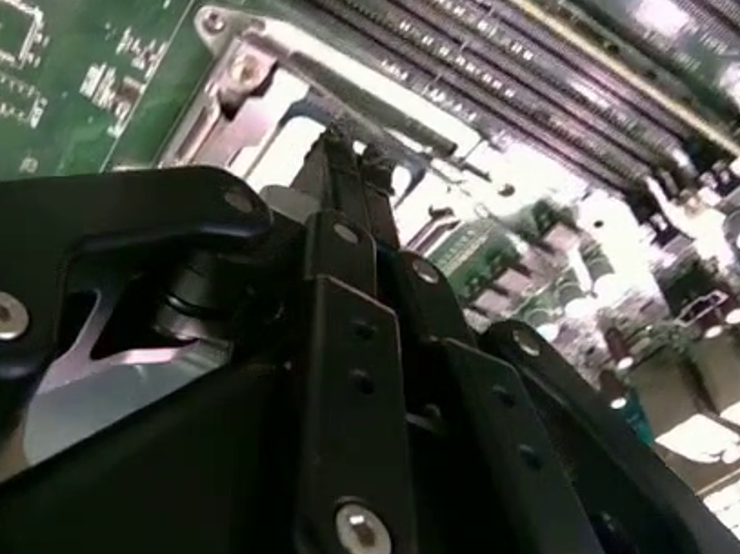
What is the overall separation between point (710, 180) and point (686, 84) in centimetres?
2.5

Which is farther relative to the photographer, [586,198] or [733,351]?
[733,351]

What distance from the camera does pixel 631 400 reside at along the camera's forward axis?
27.4cm

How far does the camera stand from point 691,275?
0.770ft

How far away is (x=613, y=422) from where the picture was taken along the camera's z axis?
11.2 centimetres

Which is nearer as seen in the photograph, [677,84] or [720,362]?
[677,84]

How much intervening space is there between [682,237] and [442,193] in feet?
0.209

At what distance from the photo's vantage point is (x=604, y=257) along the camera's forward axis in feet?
0.754

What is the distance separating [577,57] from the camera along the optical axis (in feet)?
0.588

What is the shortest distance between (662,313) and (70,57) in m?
0.199

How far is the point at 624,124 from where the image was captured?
0.197 meters

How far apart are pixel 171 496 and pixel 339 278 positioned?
46 mm

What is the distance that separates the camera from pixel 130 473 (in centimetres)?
6.5

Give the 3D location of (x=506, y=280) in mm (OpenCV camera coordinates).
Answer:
(41, 1, 226)

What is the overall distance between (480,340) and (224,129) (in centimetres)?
9.6

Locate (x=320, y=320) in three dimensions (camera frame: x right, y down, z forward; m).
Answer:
(-0.006, 0.005, 0.090)

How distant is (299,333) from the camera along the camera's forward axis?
9.2 centimetres

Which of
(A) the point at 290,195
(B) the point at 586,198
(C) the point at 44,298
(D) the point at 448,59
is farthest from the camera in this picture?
(B) the point at 586,198

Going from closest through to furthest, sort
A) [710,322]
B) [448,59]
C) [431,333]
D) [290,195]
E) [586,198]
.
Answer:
[431,333] < [290,195] < [448,59] < [586,198] < [710,322]

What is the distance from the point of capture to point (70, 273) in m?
0.084

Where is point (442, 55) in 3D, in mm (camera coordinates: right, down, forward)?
(18, -55, 179)

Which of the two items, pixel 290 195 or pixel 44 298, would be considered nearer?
pixel 44 298
